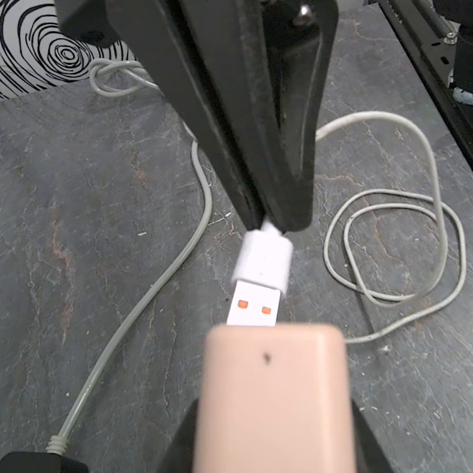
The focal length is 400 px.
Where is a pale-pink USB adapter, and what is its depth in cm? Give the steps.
Position in the image: (273, 423)
Opposite edges: (195, 433), (355, 433)
Size in the image = 355 − 195 = 160 px
Real size ≈ 2.6 cm
Depth = focal length × real size / size in the image = 400 × 2.6 / 160 = 6.5 cm
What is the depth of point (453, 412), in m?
0.248
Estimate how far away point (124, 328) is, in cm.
32.9
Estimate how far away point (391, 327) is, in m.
0.282
